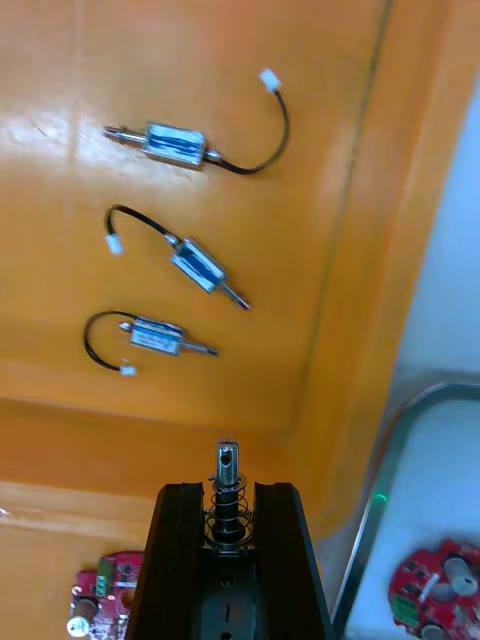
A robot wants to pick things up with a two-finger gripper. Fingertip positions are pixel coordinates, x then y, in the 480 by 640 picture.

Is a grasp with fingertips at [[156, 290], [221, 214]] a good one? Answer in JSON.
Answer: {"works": true}

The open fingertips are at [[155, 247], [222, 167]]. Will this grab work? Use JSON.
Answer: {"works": false, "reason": "slips"}

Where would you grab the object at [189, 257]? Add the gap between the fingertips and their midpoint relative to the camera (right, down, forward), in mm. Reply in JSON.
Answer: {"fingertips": [[168, 278], [212, 230]], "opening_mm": 37, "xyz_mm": [-23, -32, 222]}

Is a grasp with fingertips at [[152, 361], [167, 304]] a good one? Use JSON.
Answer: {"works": true}

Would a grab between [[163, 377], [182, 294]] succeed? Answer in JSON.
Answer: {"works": true}

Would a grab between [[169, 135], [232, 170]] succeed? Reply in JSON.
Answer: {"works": false, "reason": "too_narrow"}

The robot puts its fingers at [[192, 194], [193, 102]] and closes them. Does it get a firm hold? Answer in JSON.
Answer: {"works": true}

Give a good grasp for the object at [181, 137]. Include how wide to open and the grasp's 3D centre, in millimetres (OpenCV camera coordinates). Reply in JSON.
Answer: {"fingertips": [[193, 188], [209, 115]], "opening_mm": 38, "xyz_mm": [-16, -84, 209]}

